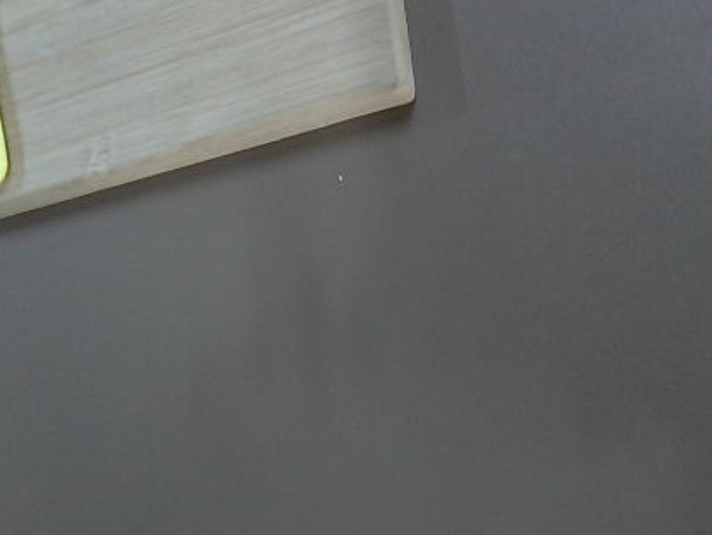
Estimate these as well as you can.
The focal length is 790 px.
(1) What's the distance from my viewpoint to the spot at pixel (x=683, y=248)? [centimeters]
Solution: 26
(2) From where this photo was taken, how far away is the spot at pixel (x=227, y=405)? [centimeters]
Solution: 33
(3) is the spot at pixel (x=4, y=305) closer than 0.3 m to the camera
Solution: no
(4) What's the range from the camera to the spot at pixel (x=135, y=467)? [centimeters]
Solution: 34
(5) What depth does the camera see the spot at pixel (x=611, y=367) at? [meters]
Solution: 0.27
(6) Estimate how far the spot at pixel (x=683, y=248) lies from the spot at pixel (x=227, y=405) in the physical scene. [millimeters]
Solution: 184
